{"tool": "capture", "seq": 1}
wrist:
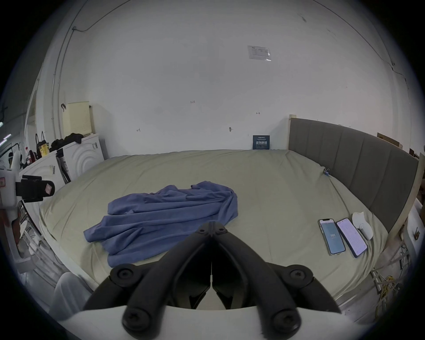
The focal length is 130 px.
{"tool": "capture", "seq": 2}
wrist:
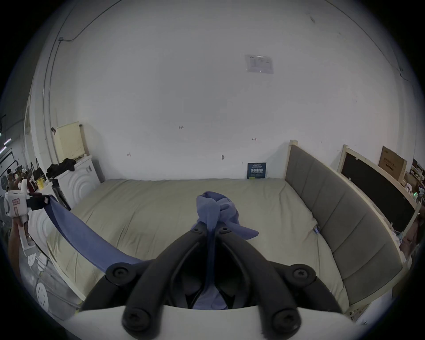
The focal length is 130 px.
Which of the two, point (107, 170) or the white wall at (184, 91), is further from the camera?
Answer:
point (107, 170)
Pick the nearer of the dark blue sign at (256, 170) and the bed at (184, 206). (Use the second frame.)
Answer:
bed
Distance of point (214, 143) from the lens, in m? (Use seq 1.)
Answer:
1.239
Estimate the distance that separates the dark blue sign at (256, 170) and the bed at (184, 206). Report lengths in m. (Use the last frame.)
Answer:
0.729
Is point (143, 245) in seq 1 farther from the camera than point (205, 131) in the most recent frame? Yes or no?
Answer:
No.
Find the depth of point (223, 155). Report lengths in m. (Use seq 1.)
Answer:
0.983
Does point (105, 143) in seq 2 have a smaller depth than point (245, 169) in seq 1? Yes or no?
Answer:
No.
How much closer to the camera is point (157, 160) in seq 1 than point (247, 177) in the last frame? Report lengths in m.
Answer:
0.199
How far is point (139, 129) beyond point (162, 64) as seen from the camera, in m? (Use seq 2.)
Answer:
0.276
